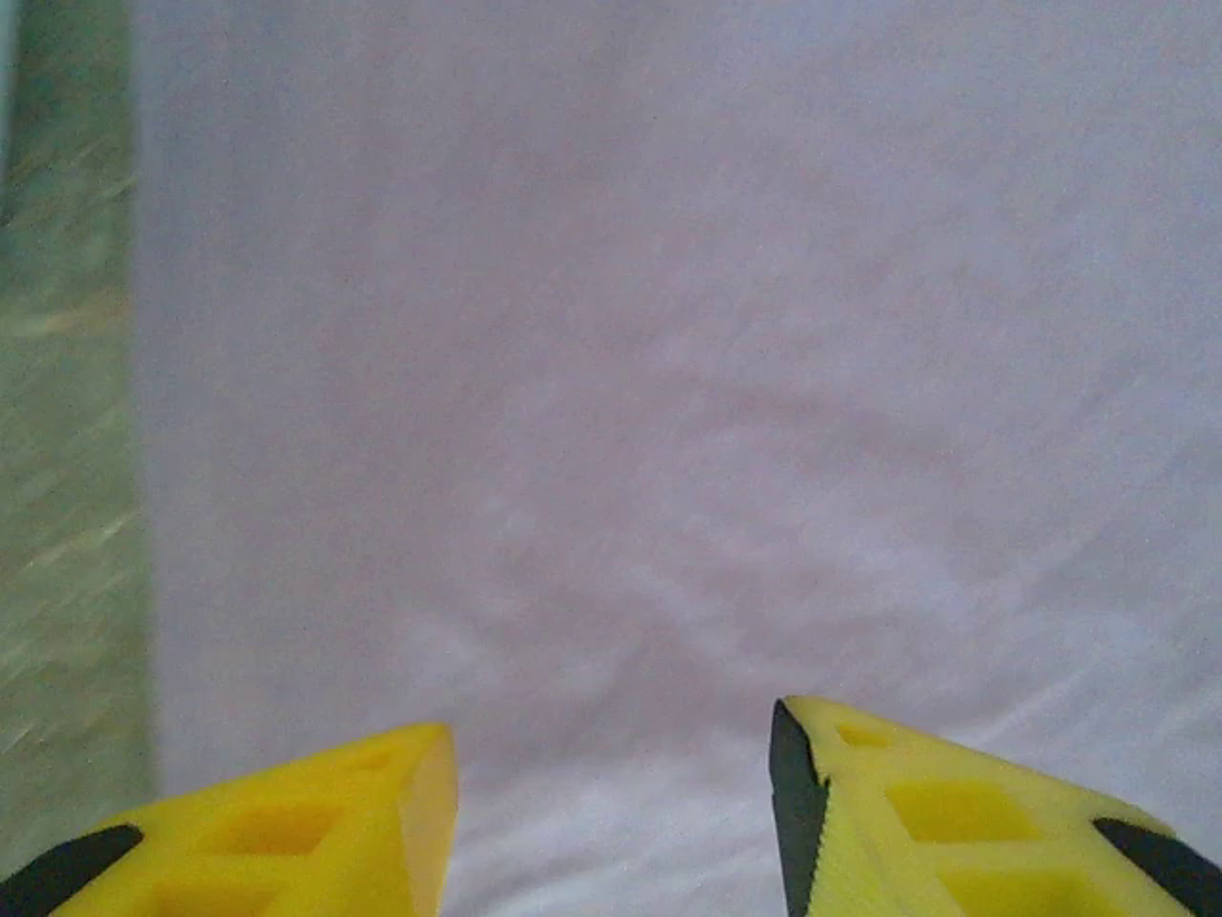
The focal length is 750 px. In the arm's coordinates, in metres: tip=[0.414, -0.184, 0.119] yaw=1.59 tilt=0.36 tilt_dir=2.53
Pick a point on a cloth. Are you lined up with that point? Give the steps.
Cloth: pixel (631, 373)
Going straight down, the gripper lands at: (525, 530)
Offset right in the picture ≈ 0.029 m
Offset up in the picture ≈ 0.040 m
Picture right, in the arm's axes = (cos(yaw), sin(yaw)) = (cos(1.59), sin(1.59)) = (-0.019, 1.000)
Picture up, in the arm's axes = (-sin(yaw), cos(yaw)) = (-1.000, -0.019)
Move = offset right · picture right + offset up · picture up = 0.029 · (-0.019, 1.000) + 0.040 · (-1.000, -0.019) = (-0.041, 0.028) m
Goal = tip + move = (0.414, -0.184) + (-0.041, 0.028) = (0.373, -0.156) m
Length of the move = √((-0.041)² + 0.028²) = 0.050 m
Lined up (within 0.02 m)? 0.050 ≥ 0.02, so no
